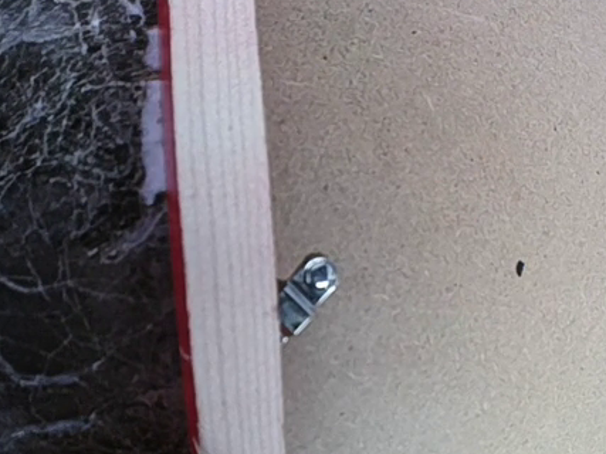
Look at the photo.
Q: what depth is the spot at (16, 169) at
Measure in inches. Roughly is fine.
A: Estimated at 3 in.
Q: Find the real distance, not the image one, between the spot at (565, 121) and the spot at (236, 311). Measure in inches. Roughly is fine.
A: Roughly 4 in in a straight line.
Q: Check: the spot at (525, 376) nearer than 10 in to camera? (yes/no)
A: Yes.
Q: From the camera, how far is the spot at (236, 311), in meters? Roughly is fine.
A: 0.08 m from the camera.
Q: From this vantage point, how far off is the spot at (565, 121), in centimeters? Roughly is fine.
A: The camera is 12 cm from the spot at (565, 121).
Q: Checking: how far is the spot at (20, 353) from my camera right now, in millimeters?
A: Roughly 83 mm from the viewpoint.
